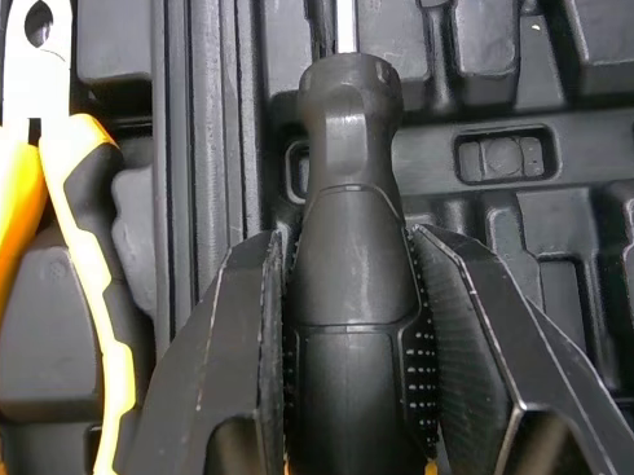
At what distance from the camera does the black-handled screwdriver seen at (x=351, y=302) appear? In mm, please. 77 millimetres
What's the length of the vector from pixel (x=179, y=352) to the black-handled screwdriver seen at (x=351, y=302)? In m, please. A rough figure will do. 0.03 metres
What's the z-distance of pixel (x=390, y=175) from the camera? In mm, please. 90 millimetres
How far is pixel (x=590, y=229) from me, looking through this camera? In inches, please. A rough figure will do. 5 inches
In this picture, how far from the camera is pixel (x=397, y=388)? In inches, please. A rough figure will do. 3 inches
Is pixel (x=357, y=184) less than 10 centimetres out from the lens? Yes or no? yes
